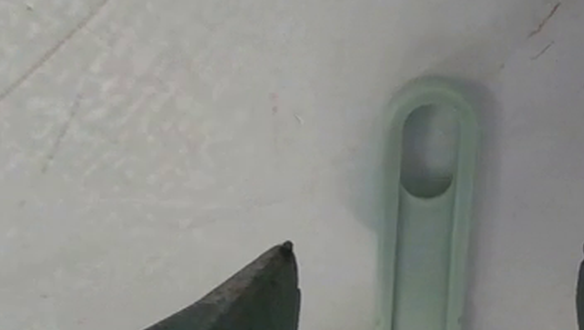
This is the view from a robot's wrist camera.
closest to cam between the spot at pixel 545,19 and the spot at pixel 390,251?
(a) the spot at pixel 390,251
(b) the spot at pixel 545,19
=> (b) the spot at pixel 545,19
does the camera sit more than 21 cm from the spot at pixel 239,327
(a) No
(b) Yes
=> (a) No
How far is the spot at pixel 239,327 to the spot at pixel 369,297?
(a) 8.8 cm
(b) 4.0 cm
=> (a) 8.8 cm
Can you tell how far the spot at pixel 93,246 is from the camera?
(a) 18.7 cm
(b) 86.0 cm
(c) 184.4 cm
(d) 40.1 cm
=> (a) 18.7 cm
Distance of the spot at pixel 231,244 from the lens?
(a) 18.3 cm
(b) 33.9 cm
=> (a) 18.3 cm
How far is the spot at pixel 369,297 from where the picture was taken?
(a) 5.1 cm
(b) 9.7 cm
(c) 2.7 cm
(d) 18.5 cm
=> (d) 18.5 cm
